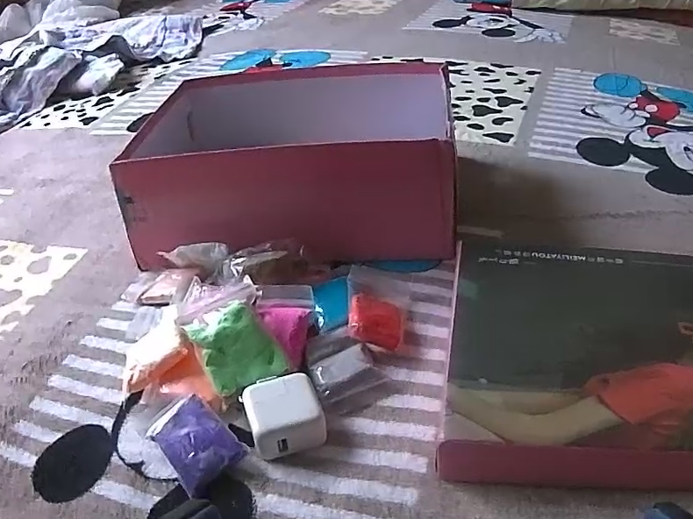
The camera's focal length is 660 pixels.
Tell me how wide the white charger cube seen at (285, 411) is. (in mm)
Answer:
44mm
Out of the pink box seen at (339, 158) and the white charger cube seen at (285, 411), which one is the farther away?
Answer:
the pink box
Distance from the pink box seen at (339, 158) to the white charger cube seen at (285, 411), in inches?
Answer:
7.9in
